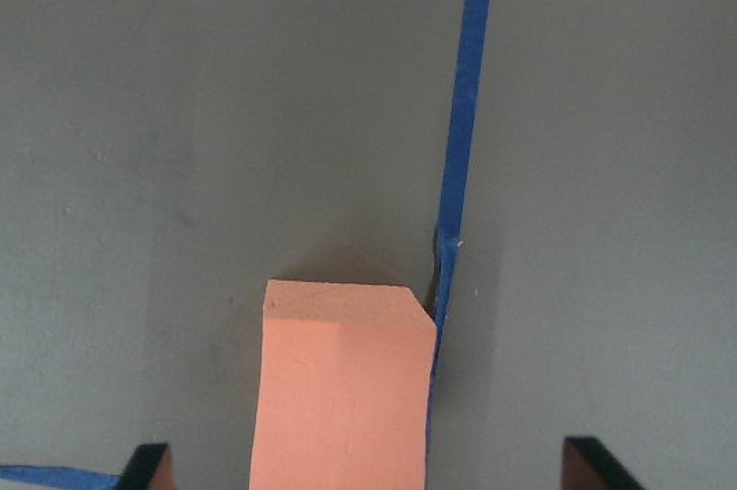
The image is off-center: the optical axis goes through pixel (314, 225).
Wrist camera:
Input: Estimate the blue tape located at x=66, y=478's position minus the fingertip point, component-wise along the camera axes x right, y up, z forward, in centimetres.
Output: (-11.8, -5.1, 11.3)
